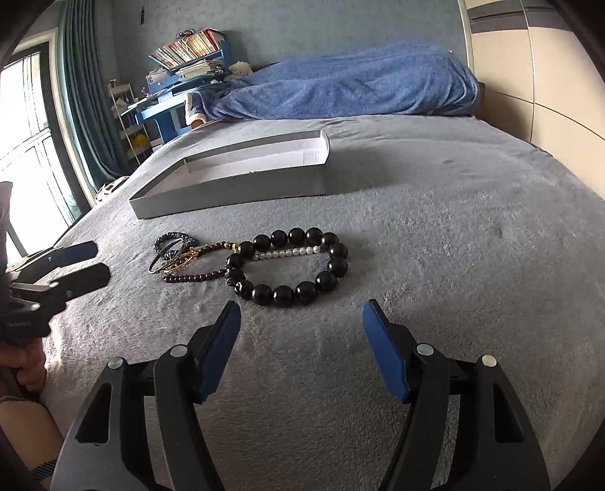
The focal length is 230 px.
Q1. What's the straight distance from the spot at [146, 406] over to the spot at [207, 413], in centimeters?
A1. Looks like 4.2 cm.

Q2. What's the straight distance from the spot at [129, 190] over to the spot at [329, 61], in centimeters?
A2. Looks like 107.8 cm.

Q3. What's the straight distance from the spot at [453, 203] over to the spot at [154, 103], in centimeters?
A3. Looks like 188.4 cm.

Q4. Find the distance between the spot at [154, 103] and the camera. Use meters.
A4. Around 1.217 m.

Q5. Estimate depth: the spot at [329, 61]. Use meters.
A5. Depth: 0.891 m.

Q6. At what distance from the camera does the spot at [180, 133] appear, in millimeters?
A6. Its depth is about 1672 mm.

